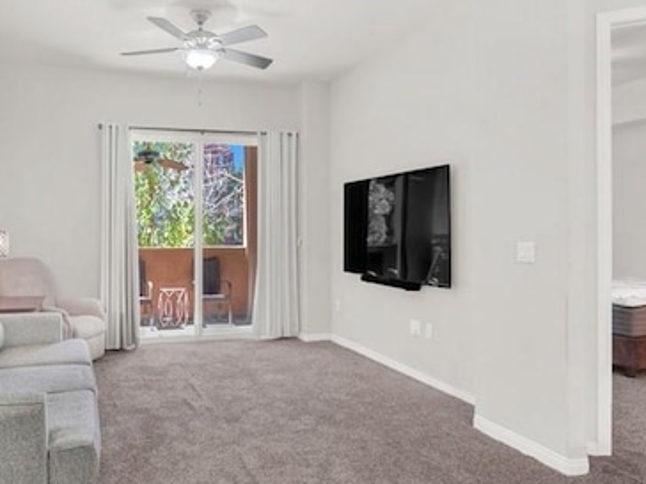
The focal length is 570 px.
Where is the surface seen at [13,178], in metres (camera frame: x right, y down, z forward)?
(-3.11, -0.64, 5.34)

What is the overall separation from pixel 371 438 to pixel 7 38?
172 inches

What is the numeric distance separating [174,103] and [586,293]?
14.7ft

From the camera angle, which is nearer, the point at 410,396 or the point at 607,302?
the point at 607,302

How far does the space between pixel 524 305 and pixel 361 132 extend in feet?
9.77

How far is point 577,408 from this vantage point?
3.13 metres

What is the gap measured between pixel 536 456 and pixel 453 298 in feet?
4.96

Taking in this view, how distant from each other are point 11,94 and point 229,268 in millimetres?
2954

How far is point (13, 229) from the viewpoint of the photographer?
535 cm

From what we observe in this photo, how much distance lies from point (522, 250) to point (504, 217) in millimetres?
243

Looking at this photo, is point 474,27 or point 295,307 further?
point 295,307

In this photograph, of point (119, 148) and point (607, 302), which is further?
point (119, 148)

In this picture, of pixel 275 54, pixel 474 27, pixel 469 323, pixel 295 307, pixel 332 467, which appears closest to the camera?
pixel 332 467

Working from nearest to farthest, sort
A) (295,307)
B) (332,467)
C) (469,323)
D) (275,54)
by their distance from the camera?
(332,467) < (469,323) < (275,54) < (295,307)

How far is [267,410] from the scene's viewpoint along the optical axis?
3.89 m

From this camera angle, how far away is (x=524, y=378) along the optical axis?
11.0 feet

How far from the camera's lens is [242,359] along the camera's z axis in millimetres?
5387

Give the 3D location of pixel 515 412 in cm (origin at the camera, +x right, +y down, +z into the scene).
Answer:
(106, 96, 342)

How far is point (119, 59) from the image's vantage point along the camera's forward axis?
5.31m

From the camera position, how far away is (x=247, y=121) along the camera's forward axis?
20.8 ft

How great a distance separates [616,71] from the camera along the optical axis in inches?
253

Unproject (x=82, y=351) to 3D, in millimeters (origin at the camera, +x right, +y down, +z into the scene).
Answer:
(-1533, 703, 3469)

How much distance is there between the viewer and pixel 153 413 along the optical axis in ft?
12.1
